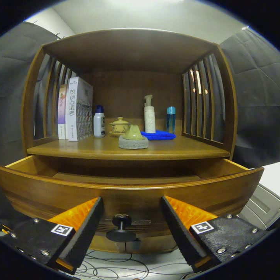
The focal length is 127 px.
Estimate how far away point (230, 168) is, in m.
0.228
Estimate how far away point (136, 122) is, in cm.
59.1
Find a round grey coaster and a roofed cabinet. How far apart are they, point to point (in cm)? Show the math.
Round grey coaster: pixel (133, 144), depth ≈ 30.9 cm
Roofed cabinet: pixel (130, 50), depth ≈ 32.5 cm
Difference in the image plane ≈ 38.0 cm
Depth difference = 32.5 - 30.9 = 1.6 cm
Total distance = √(difference in the image plane² + depth difference²) = √(38.0² + 1.6²) = 38.0 cm
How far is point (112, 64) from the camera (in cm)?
45.4
